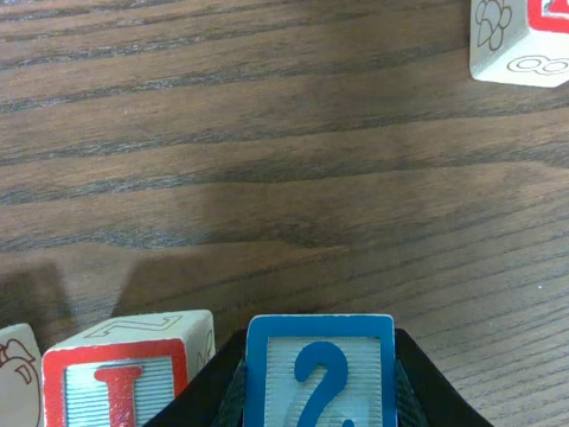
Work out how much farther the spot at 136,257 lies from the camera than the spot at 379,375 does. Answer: 3.8 centimeters
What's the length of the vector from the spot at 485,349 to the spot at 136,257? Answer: 10.8 centimeters
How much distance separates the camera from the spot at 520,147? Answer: 11.6 centimeters
